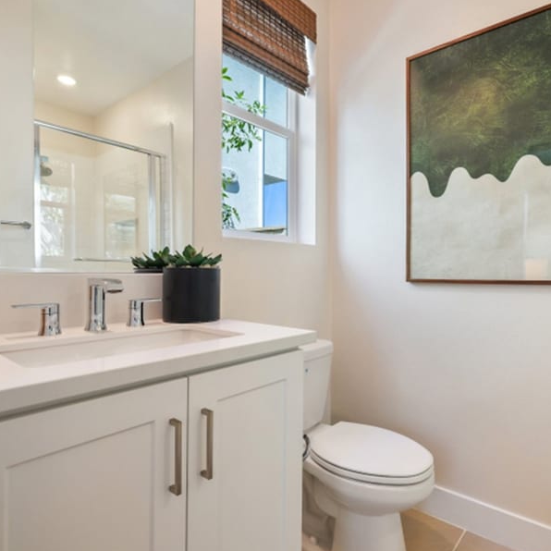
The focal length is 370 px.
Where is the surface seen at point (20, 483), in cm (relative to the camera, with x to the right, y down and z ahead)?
(-36, 29, 52)

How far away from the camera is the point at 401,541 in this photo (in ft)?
4.18

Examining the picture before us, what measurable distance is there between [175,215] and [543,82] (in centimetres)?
142

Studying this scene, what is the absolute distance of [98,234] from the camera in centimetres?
117

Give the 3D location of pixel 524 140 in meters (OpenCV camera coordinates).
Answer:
(0.93, -0.50, 1.41)

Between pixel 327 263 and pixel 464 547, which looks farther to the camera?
pixel 327 263

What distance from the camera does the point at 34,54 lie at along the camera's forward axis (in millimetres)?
1056

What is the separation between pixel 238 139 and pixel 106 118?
678 millimetres

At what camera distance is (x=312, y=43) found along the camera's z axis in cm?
193

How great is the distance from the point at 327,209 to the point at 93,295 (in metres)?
1.32

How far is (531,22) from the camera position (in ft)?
4.60

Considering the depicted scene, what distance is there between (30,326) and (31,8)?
0.90 m

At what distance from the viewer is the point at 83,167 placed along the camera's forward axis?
113 centimetres

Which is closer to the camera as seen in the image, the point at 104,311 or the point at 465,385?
the point at 104,311

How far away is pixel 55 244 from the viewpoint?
1.07 metres

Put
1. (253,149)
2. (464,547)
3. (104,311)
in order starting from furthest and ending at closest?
1. (253,149)
2. (464,547)
3. (104,311)

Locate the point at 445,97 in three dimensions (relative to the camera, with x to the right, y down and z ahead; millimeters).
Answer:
(723, -758, 1606)

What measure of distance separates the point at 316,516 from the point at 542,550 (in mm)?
828

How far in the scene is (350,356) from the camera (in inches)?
75.8

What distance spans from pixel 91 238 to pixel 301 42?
145cm

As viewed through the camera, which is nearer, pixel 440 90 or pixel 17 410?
pixel 17 410

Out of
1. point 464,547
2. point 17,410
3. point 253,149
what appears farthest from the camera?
point 253,149

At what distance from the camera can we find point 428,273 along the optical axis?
1652mm
